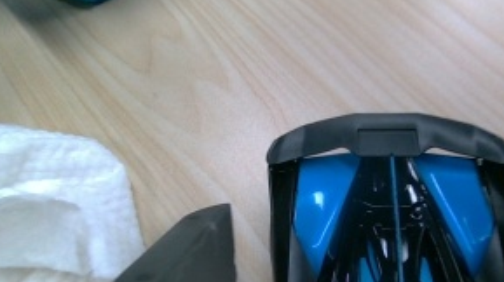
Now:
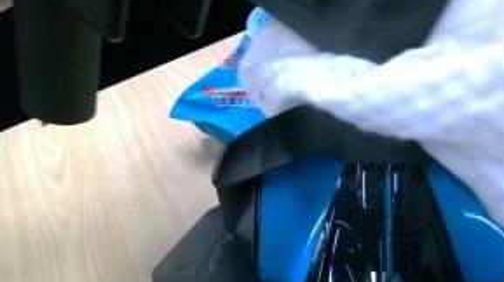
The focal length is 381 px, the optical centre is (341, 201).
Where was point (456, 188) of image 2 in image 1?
moved
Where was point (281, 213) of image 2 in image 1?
moved
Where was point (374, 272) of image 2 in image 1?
moved
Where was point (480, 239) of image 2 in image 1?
moved
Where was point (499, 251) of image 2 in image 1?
moved
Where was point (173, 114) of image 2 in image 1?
out of view
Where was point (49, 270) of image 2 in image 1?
out of view
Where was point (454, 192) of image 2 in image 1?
moved
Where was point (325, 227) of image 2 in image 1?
moved
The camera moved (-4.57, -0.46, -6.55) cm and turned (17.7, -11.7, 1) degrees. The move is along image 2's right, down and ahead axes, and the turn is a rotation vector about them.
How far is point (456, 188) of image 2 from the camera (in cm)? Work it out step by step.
Match in image 1: it moved, so can't triangulate
Depth: about 7.3 cm
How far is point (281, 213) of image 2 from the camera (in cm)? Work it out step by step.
Match in image 1: it moved, so can't triangulate
Depth: about 7.5 cm
